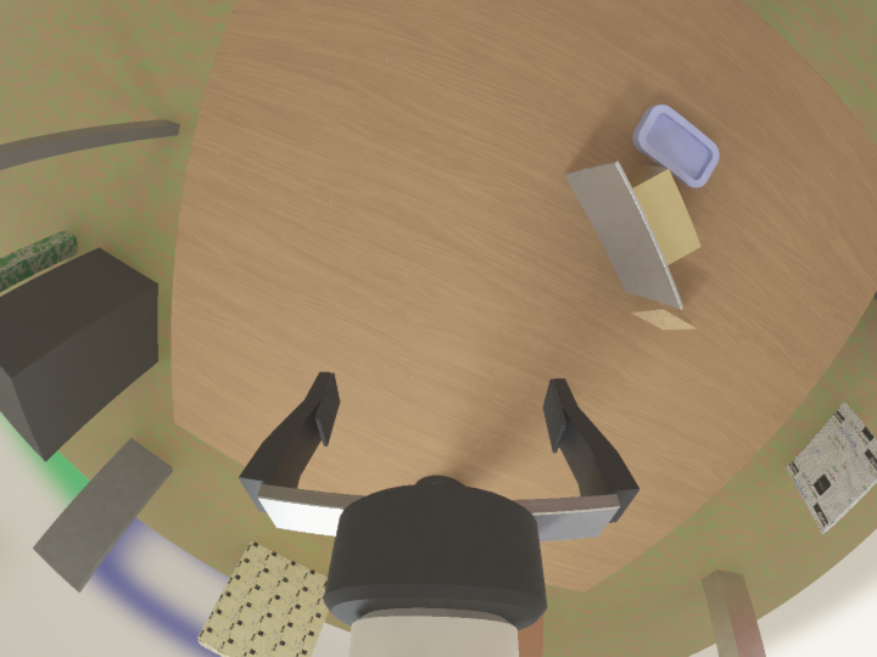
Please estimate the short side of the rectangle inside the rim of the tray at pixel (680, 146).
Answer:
approximately 4 centimeters
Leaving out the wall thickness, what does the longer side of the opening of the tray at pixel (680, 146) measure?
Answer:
approximately 7 centimeters
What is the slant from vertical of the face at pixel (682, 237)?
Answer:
approximately 90 deg
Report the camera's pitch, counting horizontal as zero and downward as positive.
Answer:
approximately 62 deg
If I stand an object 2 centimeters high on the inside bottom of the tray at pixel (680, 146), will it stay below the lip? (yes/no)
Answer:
no
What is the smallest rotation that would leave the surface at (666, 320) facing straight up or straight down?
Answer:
approximately 59 deg
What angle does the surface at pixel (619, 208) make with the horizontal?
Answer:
approximately 68 deg
